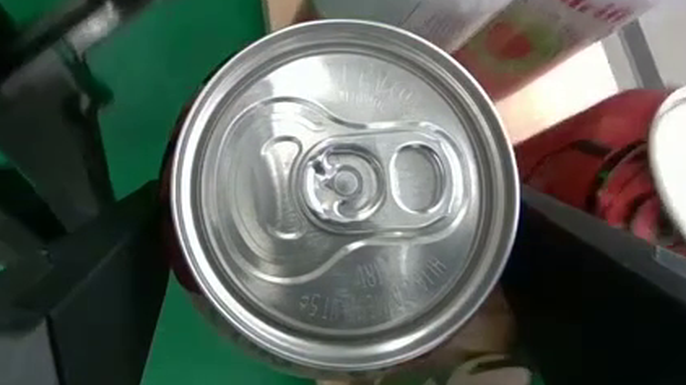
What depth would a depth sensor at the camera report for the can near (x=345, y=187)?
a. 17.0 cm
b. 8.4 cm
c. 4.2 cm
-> b
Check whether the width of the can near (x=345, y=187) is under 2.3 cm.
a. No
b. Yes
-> a
